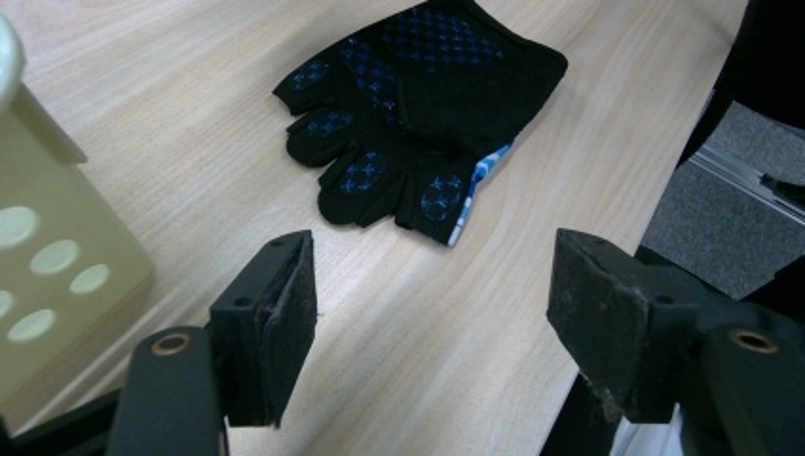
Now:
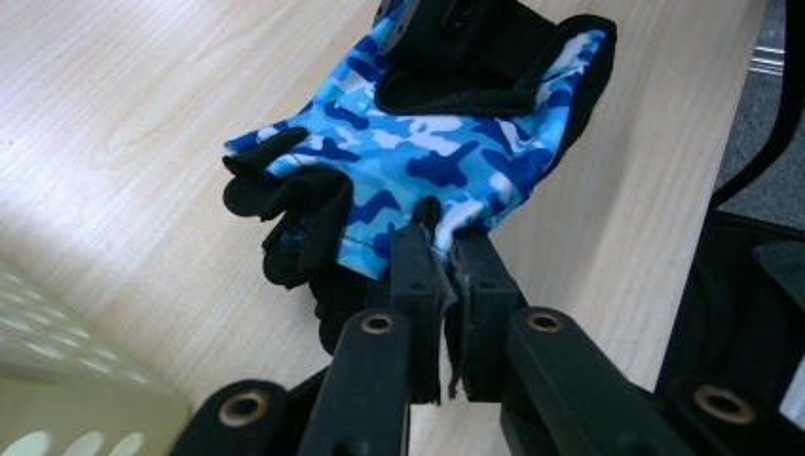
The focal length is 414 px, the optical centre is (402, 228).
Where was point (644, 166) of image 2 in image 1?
[618, 155]
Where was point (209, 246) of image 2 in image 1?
[196, 115]
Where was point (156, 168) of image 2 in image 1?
[141, 21]
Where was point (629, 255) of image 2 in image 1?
[595, 222]
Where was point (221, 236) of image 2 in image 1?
[210, 110]
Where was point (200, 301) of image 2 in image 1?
[177, 166]
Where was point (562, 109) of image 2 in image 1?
moved
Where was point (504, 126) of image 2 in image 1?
moved
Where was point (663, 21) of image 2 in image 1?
[650, 47]
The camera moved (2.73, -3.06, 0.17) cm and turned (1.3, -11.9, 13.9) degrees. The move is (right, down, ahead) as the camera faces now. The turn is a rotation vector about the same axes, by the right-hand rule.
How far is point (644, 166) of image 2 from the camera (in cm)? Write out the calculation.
In image 1: (618, 155)
Lens distortion: small
Without the rotation = (618, 155) rotated by (-1.3, 11.9, -13.9) degrees = (712, 87)
Disparity in y = 87 - 166 = -79 px
Pixels from centre = 87 - 228 = -141 px
Depth = (focal length · move down - pixels from centre · move ahead) / disparity = (414 · (-3.06) - (-141) · 0.17) / (-79) = (-1266.84 - (-23.97)) / (-79) = -1242.87 / (-79) = 15.7 cm
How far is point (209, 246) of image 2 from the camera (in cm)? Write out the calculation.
In image 1: (196, 115)
Lens distortion: small
Without the rotation = (196, 115) rotated by (-1.3, 11.9, -13.9) degrees = (277, 172)
Disparity in y = 172 - 246 = -74 px
Pixels from centre = 172 - 228 = -56 px
Depth = (focal length · move down - pixels from centre · move ahead) / disparity = (414 · (-3.06) - (-56) · 0.17) / (-74) = (-1266.84 - (-9.52)) / (-74) = -1257.32 / (-74) = 17.0 cm
